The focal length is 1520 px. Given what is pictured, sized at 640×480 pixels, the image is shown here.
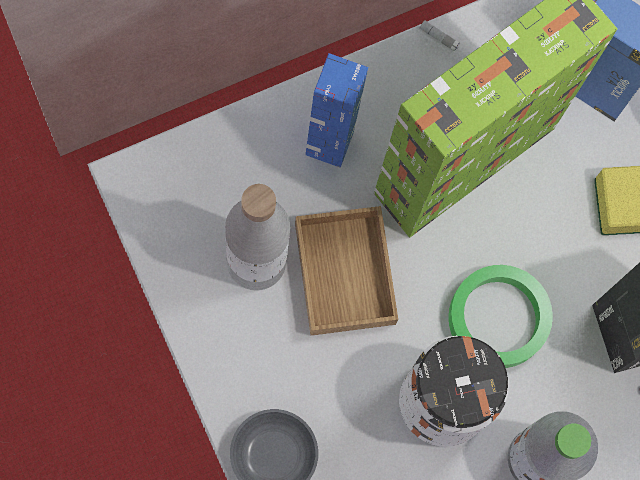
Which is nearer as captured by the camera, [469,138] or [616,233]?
[469,138]

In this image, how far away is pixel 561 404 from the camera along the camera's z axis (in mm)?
1519

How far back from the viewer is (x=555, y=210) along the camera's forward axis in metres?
1.568

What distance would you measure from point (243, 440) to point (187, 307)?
0.146 m

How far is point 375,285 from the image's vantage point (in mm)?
1536

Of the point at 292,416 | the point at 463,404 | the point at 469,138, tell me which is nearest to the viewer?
the point at 469,138

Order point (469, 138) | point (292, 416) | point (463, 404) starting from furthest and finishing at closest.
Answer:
1. point (292, 416)
2. point (463, 404)
3. point (469, 138)

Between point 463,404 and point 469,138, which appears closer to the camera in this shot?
point 469,138

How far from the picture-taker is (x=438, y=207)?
150.5cm

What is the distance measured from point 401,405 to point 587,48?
40.1 cm

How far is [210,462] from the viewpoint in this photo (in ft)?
7.966

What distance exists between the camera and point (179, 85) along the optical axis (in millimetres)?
2473

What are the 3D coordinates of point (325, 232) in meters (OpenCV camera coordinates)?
(0.006, -0.008, 1.547)

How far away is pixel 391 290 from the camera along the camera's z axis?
4.954 feet

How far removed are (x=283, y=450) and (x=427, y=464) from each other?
14.2 cm

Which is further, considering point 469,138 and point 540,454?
point 540,454

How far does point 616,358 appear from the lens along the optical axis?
1.508 metres

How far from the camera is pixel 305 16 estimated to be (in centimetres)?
243.3

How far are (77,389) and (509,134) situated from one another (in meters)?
1.224

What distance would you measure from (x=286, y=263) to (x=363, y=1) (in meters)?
1.038

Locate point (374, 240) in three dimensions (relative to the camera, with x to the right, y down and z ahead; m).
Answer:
(0.055, 0.001, 1.548)

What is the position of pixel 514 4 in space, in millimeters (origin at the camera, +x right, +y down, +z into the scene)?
(207, -250, 1621)

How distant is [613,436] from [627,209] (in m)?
0.227
